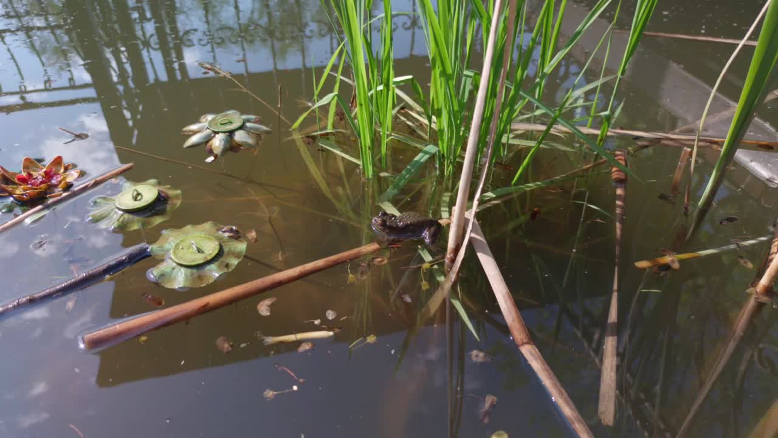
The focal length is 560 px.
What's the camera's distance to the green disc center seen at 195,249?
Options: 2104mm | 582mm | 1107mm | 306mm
582mm
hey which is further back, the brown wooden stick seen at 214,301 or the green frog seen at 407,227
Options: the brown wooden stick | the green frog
the green frog
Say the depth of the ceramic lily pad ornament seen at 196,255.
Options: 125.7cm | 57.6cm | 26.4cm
57.6cm
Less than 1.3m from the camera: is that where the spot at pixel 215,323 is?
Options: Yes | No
Yes
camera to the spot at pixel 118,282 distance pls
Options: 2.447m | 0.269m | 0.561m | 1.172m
0.561m
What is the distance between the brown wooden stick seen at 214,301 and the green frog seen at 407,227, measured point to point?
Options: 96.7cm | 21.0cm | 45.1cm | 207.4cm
21.0cm
